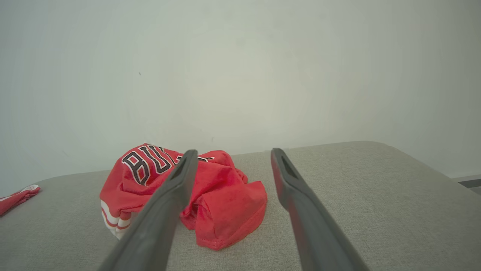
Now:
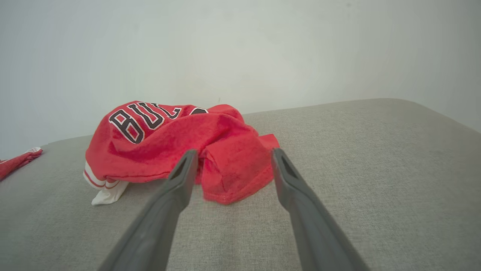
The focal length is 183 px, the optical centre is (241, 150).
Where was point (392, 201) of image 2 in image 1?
[363, 246]
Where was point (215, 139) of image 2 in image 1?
[210, 188]
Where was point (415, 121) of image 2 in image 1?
[386, 166]
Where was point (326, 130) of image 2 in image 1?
[308, 175]
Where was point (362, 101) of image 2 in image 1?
[341, 145]
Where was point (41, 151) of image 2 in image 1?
[39, 189]
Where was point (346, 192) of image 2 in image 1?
hidden
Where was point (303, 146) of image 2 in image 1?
hidden
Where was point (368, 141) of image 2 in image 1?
[344, 187]
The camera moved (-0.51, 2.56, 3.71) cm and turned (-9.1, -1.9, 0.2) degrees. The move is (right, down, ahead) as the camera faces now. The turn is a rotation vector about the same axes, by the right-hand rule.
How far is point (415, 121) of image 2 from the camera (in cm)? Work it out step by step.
Same point in image 1: (386, 166)
Lens distortion: too large to triangulate
Estimated depth ~ 30.8 cm
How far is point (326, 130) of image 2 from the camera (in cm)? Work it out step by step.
Same point in image 1: (308, 175)
Lens distortion: small
Without the rotation = (308, 175) rotated by (9.1, 1.9, -0.2) degrees = (314, 146)
Disparity in y = 146 - 130 = 16 px
Pixels from centre = 146 - 150 = -4 px
Depth = (focal length * move down - pixels from centre * move ahead) / disparity = (183 * 2.56 - (-4) * 3.71) / 16 = (468.48 - (-14.84)) / 16 = 483.32 / 16 = 30.2 cm
